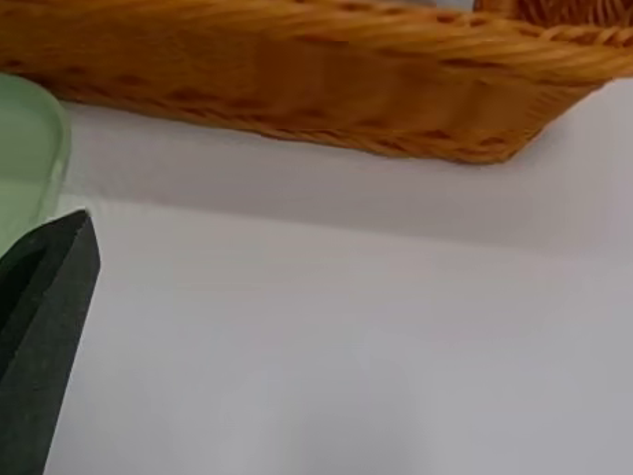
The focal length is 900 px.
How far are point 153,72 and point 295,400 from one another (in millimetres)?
134

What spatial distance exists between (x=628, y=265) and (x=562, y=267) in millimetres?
27

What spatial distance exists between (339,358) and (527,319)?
7.3cm

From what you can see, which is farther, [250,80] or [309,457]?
[250,80]

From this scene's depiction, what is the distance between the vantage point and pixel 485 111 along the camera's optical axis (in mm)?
326

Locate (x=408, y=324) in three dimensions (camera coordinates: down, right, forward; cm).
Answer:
(3.1, 3.3, 31.4)

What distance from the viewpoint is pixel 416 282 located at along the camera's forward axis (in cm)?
32.7

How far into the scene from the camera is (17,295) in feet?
0.352

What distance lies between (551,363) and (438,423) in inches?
1.97

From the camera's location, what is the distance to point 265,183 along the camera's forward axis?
0.351m

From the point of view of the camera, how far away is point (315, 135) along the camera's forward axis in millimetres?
361

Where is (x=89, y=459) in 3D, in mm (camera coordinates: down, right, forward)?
(67, -68, 268)

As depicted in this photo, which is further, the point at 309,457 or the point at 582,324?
the point at 582,324

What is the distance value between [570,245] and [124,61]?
182 millimetres

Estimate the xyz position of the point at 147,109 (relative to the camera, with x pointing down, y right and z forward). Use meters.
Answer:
(-0.050, -0.067, 0.361)

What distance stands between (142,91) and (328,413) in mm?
149

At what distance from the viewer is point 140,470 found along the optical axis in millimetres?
268

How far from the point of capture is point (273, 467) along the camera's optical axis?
0.894 feet

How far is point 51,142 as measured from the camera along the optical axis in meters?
0.345

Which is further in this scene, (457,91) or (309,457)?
(457,91)

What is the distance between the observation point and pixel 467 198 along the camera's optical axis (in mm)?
357
